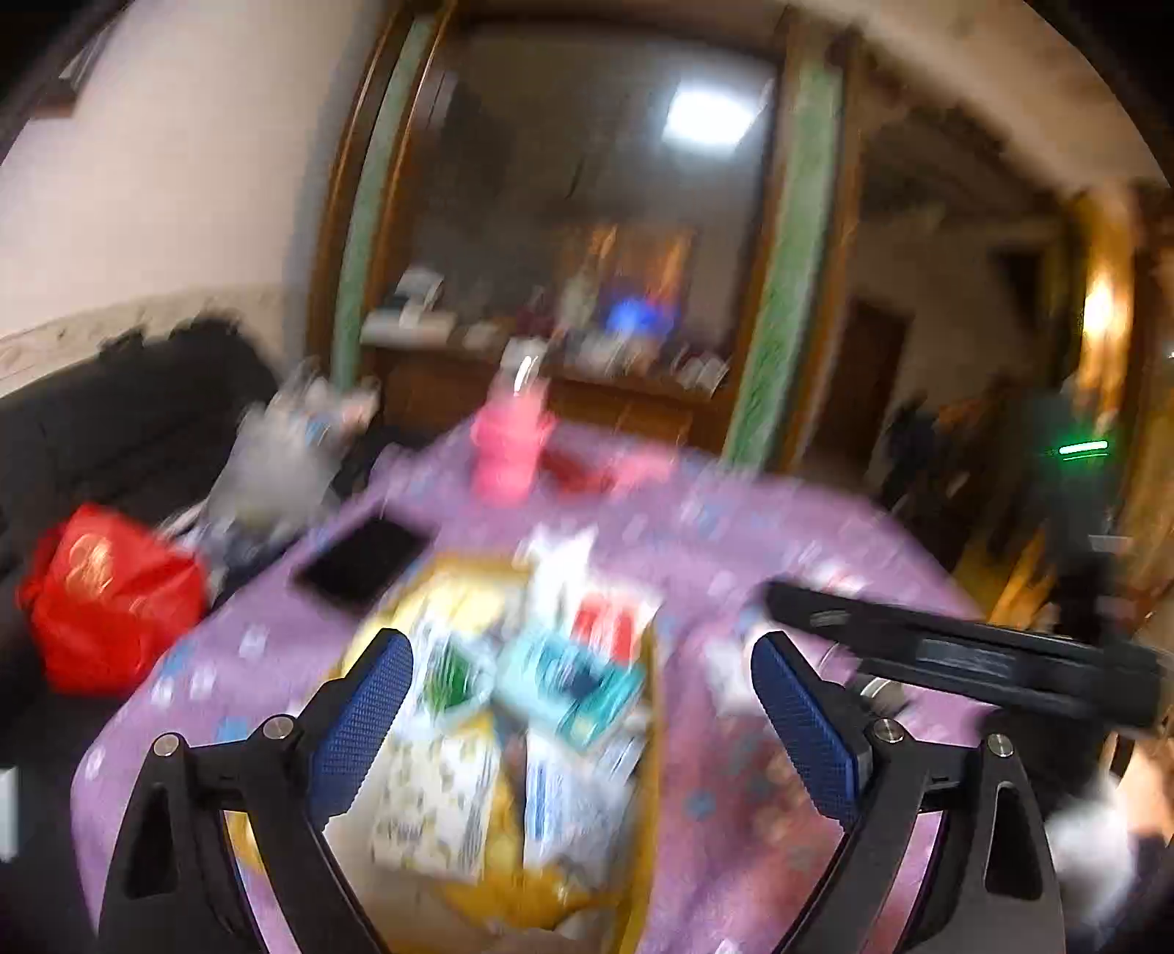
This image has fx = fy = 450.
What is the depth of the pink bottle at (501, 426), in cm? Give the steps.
Real size: about 9.5 cm
Endpoints: (475, 417), (546, 442)
Size in the image = sqrt((546 - 475)^2 + (442 - 417)^2) = 75 px
Depth = focal length * real size / size in the image = 450 * 9.5 / 75 = 57.0 cm
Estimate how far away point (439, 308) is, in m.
1.501
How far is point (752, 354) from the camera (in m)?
1.362
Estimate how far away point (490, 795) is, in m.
0.225
